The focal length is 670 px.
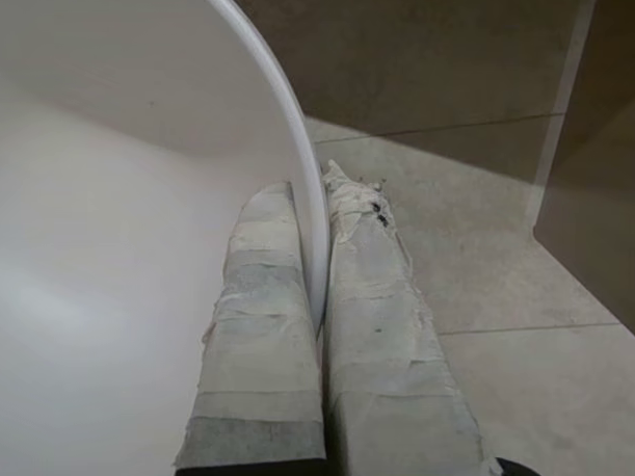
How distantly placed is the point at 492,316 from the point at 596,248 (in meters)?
0.421

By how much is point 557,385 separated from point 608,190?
506 millimetres

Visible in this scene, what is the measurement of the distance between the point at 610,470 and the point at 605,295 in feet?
2.048

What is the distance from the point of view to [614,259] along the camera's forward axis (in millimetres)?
666

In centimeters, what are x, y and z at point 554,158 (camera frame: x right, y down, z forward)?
(35.2, -11.9, 104.5)

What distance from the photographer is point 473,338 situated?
1.149 m

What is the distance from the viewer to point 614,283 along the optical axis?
651 mm

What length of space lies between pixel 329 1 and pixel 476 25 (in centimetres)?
23.1

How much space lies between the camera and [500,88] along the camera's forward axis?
1.071 m

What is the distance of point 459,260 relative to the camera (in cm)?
112.8

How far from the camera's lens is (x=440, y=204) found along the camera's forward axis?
3.658 feet

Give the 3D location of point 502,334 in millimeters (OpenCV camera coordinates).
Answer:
(301, 159, 1141)

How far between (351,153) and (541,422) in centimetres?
54.9

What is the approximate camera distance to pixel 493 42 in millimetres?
1062

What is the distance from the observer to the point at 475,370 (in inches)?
45.56

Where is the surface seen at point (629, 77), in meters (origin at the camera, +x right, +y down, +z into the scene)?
(0.334, -0.173, 0.758)

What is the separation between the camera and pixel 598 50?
932mm
